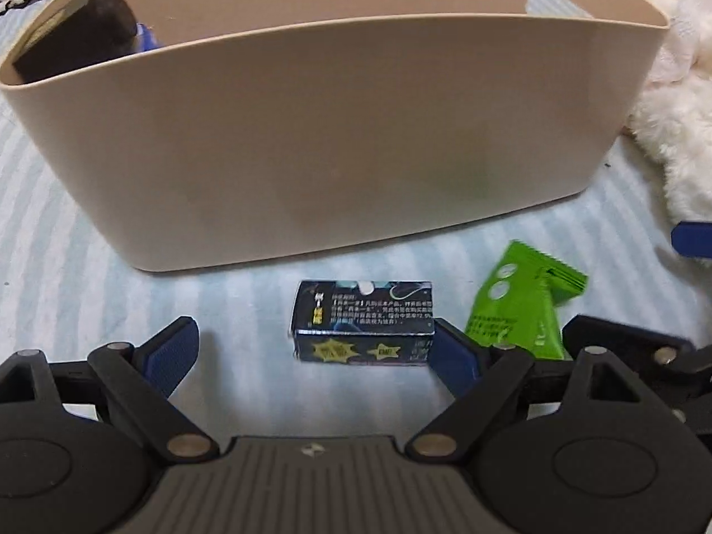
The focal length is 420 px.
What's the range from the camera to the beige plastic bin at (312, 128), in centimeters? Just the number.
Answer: 12.7
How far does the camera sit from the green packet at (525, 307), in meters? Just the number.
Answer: 0.146
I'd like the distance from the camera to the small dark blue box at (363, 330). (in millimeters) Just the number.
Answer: 136
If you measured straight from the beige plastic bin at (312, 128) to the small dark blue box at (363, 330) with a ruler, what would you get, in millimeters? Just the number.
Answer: 68
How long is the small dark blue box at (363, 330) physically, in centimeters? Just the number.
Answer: 4.9
